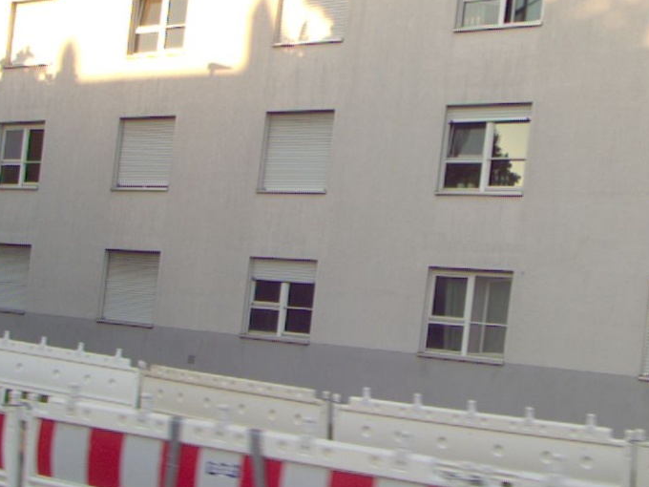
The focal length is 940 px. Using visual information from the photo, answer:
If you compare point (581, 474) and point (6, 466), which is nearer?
point (6, 466)

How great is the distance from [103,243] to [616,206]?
35.0ft

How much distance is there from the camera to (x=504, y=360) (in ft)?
50.6

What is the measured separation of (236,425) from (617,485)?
3040 millimetres

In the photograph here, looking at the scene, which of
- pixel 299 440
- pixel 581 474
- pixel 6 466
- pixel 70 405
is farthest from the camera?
pixel 70 405

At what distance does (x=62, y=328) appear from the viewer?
67.1 ft

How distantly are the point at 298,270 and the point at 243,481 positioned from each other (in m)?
14.1

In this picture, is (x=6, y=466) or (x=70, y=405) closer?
(x=6, y=466)

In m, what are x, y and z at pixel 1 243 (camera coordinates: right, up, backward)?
(-7.39, -0.06, -21.81)

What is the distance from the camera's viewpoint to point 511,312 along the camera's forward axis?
1552 centimetres

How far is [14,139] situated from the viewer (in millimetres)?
22318

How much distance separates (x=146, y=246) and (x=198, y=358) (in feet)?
8.72

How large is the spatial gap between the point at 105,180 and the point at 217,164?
2.96 meters

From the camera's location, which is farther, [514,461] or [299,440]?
[299,440]

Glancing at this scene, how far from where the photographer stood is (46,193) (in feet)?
70.0

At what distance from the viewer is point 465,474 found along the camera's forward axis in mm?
6359

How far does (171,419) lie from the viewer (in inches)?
314

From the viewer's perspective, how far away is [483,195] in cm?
1599

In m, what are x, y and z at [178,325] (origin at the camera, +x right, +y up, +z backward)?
(-2.92, -1.60, -18.84)

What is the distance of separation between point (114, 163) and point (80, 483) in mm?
16916

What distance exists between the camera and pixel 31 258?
21.2 metres

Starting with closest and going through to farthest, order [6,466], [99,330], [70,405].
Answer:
[6,466]
[70,405]
[99,330]

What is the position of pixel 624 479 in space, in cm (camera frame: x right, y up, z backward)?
(192, -145, -586)
